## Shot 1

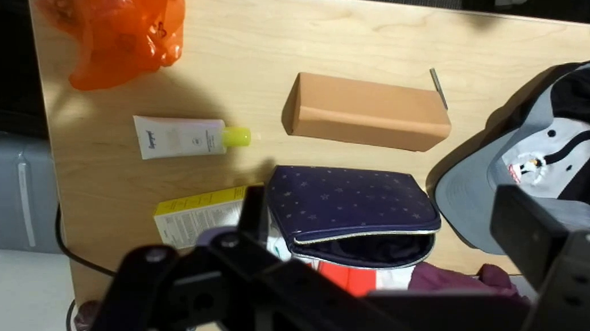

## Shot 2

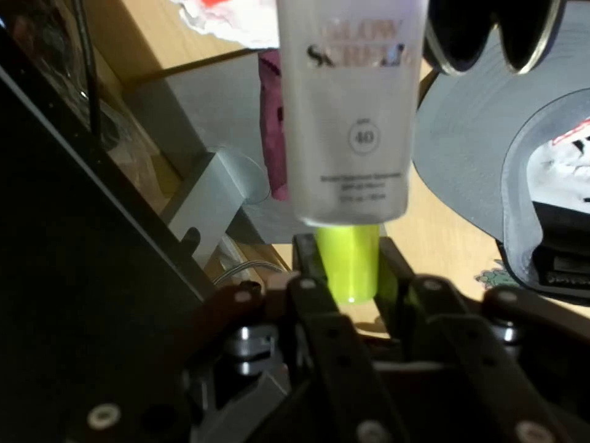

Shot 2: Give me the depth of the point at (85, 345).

0.266 metres

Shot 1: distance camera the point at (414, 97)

0.456 metres

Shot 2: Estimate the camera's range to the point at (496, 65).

0.299 metres

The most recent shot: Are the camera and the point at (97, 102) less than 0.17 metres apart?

no

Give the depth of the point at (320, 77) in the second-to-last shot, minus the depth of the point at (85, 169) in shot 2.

0.232 metres

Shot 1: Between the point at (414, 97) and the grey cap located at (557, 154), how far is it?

0.210 metres

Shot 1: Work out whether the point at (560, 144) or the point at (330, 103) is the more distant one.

the point at (560, 144)

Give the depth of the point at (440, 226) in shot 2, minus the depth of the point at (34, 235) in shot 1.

-0.718 metres

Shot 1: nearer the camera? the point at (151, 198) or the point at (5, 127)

the point at (151, 198)

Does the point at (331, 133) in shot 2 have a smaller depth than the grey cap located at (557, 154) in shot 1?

yes

